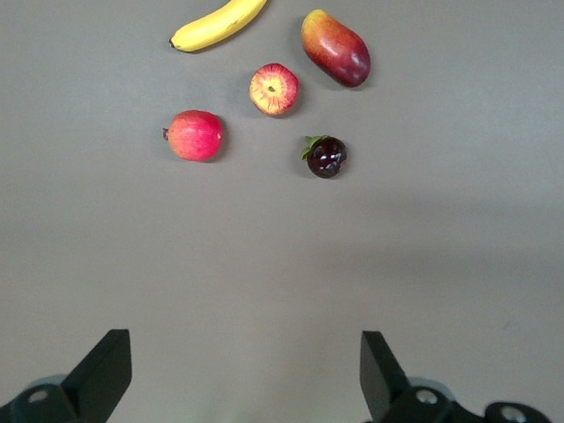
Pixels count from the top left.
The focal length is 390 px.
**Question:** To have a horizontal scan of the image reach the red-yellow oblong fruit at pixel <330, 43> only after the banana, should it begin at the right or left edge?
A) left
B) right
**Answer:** A) left

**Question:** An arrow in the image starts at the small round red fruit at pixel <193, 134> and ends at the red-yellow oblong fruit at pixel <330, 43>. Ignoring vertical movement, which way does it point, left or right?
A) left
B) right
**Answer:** B) right

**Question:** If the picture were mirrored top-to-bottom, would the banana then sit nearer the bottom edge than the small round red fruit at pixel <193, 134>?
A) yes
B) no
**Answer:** A) yes

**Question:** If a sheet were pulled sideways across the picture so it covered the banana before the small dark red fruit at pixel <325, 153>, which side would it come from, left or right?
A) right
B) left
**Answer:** B) left

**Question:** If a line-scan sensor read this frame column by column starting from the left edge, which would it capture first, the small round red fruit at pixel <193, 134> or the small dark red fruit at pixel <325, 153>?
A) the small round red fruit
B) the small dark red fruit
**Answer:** A) the small round red fruit

